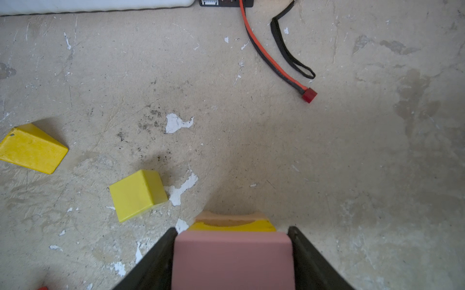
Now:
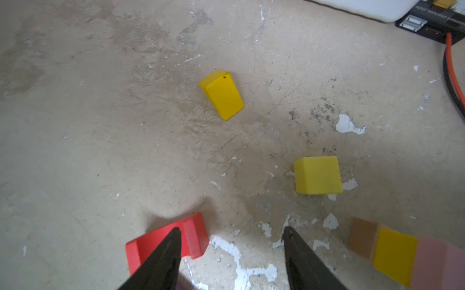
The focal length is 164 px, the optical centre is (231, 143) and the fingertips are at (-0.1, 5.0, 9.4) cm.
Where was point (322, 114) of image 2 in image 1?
[150, 123]
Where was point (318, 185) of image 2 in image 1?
[129, 209]
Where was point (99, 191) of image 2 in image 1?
out of view
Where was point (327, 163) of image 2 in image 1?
[131, 182]
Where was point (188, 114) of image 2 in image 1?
[9, 185]
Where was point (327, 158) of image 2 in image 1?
[132, 176]
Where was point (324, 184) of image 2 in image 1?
[134, 204]
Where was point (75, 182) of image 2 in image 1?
out of view
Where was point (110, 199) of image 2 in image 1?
out of view
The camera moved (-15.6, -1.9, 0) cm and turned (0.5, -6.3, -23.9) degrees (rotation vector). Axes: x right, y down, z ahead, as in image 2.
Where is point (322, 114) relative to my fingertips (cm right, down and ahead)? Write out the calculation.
In image 1: (150, 123)
Lens distortion: small
Corrected for the turn = (150, 123) rotated by (-0.5, 6.3, 23.9) degrees = (185, 99)
Shift in x = 185 - 322 = -137 px
Pixels from centre = 185 - 231 = -46 px
Depth = (focal length * move right - pixels from centre * move ahead) / shift = (164 * (-15.6) - (-46) * 0) / (-137) = (-2558.4 - 0) / (-137) = -2558.4 / (-137) = 18.7 cm
Right of the camera: about 10.3 cm
Down from the camera: about -3.1 cm
From the fingertips = (right, down, depth) - fingertips = (10.3, -3.1, 18.7) - (-0.1, 5.0, 9.4) = (10.4, -8.1, 9.3) cm
Between the fingers? no
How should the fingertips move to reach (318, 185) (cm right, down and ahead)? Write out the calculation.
In image 1: (129, 209)
Lens distortion: small
Corrected for the turn = (129, 209) rotated by (-0.5, 6.3, 23.9) degrees = (135, 166)
Shift in x = 135 - 318 = -183 px
Pixels from centre = 135 - 231 = -96 px
Depth = (focal length * move right - pixels from centre * move ahead) / shift = (164 * (-15.6) - (-96) * 0) / (-183) = (-2558.4 - 0) / (-183) = -2558.4 / (-183) = 14.0 cm
Right of the camera: about 7.4 cm
Down from the camera: about 3.4 cm
From the fingertips = (right, down, depth) - fingertips = (7.4, 3.4, 14.0) - (-0.1, 5.0, 9.4) = (7.5, -1.6, 4.6) cm
Between the fingers? no
